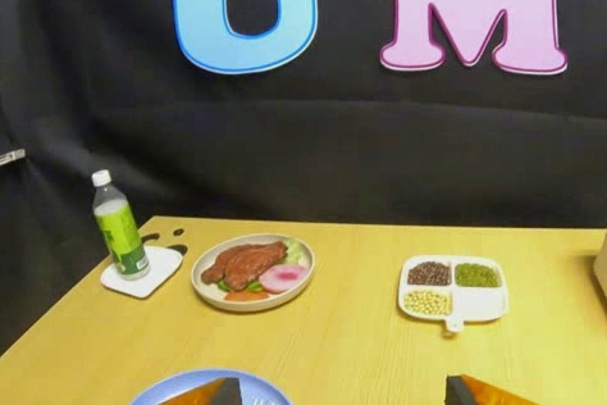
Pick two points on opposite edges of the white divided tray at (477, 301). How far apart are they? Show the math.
Real size ≈ 16.4 cm
Edge pixels: (397, 294), (507, 294)
Apparent size = 507 - 397 = 110 px
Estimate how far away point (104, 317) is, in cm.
58.8
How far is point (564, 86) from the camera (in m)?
0.701
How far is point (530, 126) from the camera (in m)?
0.752
